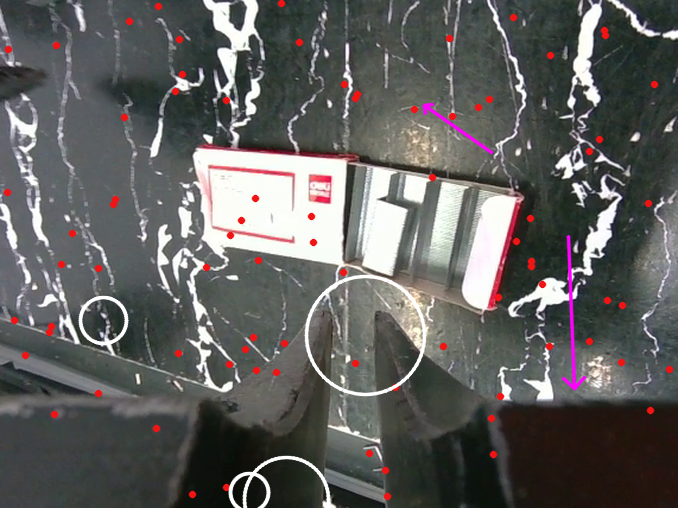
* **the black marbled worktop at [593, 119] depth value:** 0.131 m
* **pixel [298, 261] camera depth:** 0.195 m
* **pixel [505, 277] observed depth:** 0.154 m
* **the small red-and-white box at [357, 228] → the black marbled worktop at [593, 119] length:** 0.083 m
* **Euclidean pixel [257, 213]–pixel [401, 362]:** 0.100 m
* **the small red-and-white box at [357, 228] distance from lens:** 0.172 m
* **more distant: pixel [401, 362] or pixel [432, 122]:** pixel [432, 122]
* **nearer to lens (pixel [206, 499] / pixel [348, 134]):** pixel [206, 499]
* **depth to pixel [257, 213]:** 0.183 m
